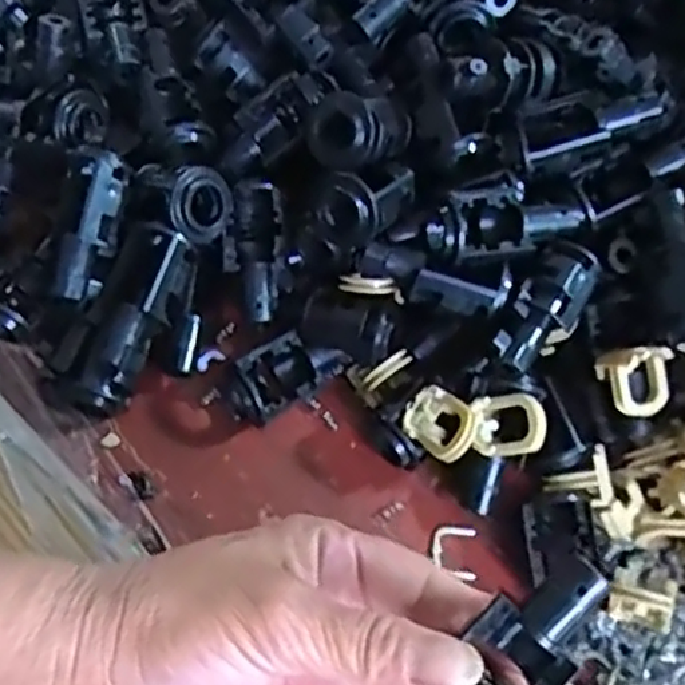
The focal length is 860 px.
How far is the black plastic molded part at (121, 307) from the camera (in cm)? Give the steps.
Opposite edges: (181, 233), (74, 404)
Real size ≈ 7.3 cm
Apparent size = sqrt((181 - 74)^2 + (404 - 233)^2) = 202 px
Distance = focal length * real size / apparent size = 860 * 7.3 / 202 = 31.1 cm
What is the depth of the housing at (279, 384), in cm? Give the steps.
Opposite edges: (231, 404), (308, 356)
Real size ≈ 3.4 cm
Apparent size = sqrt((308 - 231)^2 + (404 - 356)^2) = 91 px
Distance = focal length * real size / apparent size = 860 * 3.4 / 91 = 32.1 cm
